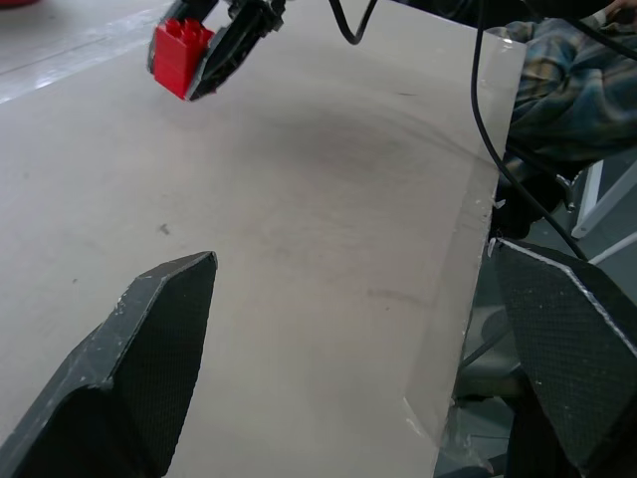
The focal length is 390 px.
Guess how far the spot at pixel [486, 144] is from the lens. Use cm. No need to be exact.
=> 35 cm
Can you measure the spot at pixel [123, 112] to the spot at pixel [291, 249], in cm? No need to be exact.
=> 18 cm
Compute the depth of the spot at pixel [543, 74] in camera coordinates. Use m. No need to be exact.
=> 0.75 m
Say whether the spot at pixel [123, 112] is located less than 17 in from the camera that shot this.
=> yep
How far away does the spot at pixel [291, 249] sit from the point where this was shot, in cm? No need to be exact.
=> 23 cm
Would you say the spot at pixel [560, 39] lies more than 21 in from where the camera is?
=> yep
